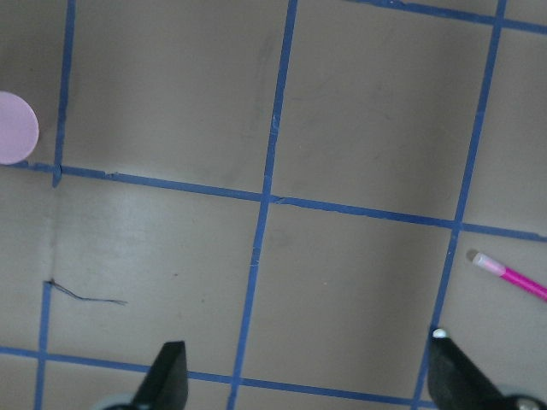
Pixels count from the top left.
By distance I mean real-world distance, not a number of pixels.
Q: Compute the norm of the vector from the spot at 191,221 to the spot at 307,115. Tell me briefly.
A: Somewhere around 18.7cm.
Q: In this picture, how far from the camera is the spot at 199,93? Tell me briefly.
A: About 45.8cm from the camera.
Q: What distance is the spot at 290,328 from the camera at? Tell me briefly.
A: Close to 50.3cm.
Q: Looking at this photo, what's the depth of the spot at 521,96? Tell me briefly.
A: 46.9cm from the camera.
